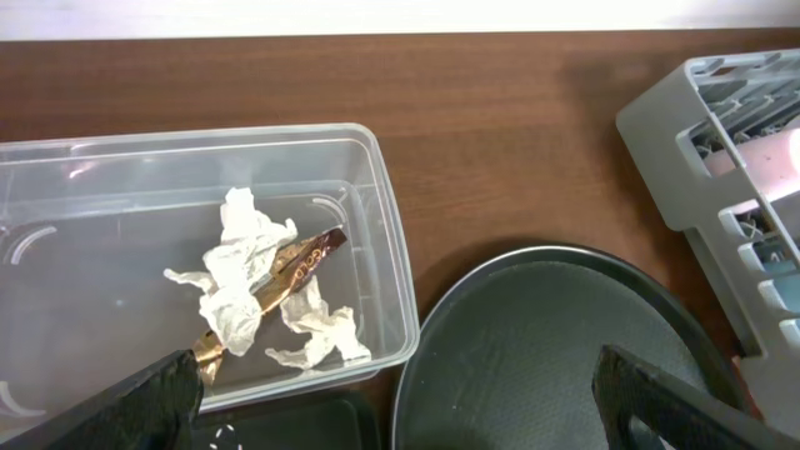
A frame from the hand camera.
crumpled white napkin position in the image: 244,281
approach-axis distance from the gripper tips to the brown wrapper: 23 centimetres.
